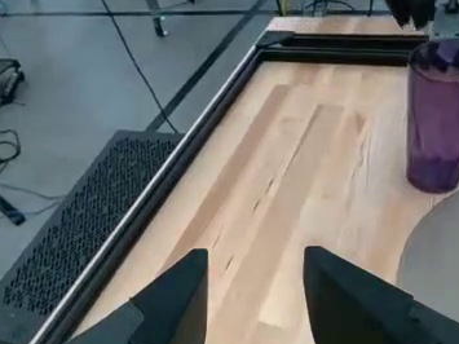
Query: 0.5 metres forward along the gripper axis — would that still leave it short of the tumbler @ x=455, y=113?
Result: Nope.
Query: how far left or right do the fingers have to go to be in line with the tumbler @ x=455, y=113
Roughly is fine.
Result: 9 inches right.
